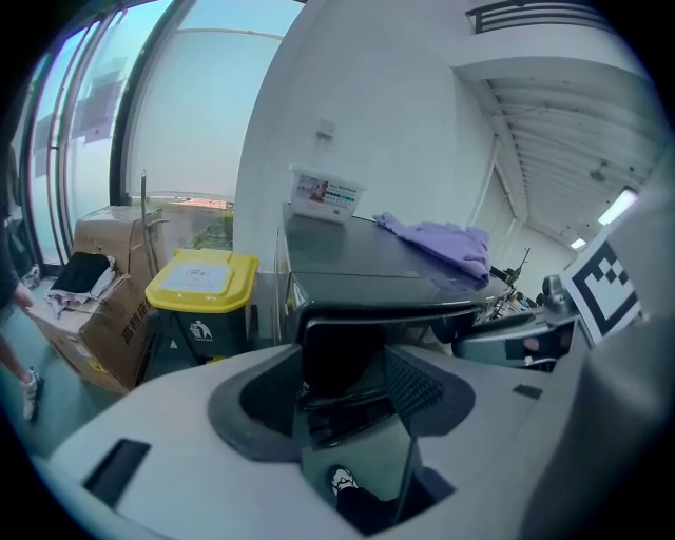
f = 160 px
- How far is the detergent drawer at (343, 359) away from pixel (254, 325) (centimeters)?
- Just about 103.7 cm.
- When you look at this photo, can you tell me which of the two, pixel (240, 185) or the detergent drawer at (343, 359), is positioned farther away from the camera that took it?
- Looks like pixel (240, 185).
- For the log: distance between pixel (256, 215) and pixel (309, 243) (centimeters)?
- Estimated: 72.3 cm.
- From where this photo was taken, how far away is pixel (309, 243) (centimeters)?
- 15.5 cm.
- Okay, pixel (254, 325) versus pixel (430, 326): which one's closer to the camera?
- Pixel (430, 326) is closer.
